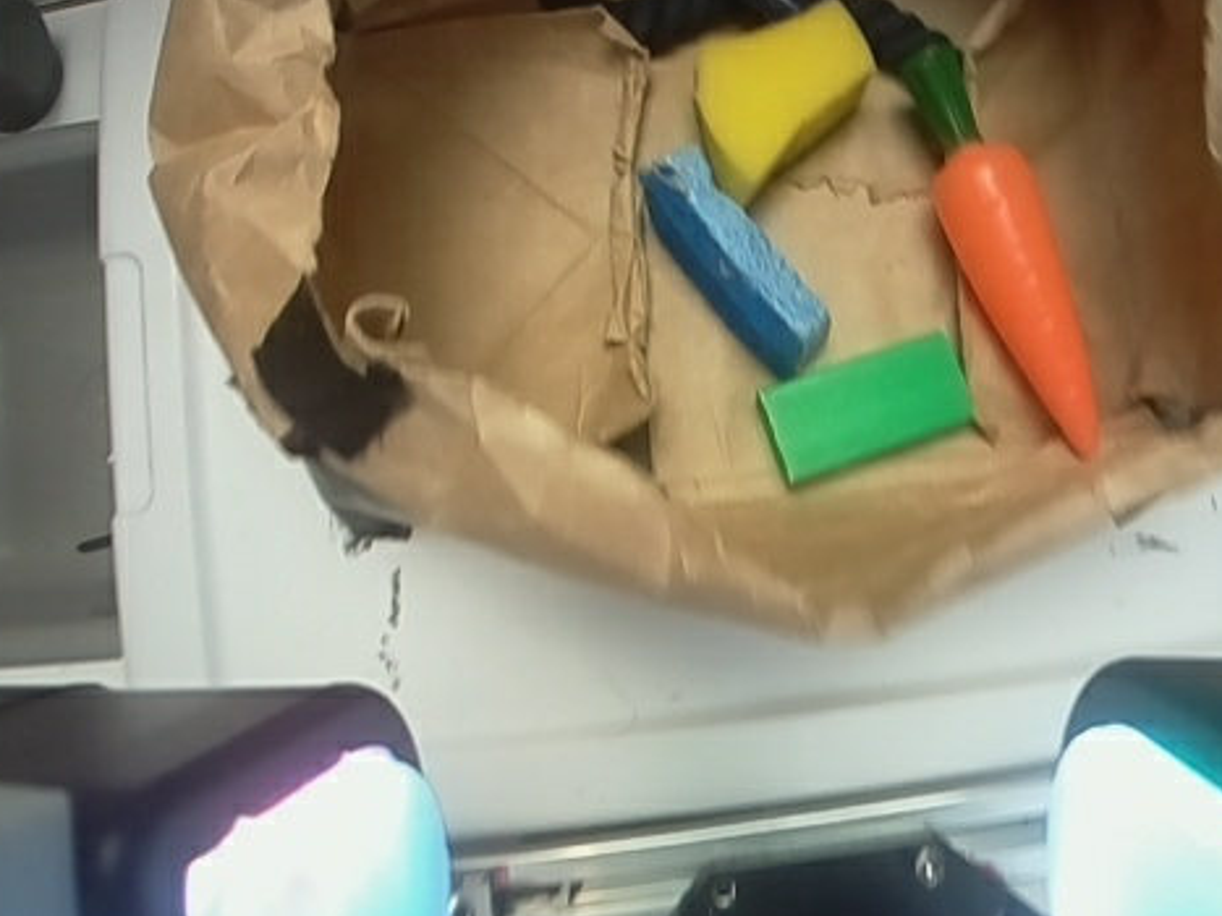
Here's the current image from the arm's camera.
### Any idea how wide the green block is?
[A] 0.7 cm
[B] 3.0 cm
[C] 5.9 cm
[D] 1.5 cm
B

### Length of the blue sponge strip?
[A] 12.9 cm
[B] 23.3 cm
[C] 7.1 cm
C

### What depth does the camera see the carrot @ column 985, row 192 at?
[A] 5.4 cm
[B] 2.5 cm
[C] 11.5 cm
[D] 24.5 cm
D

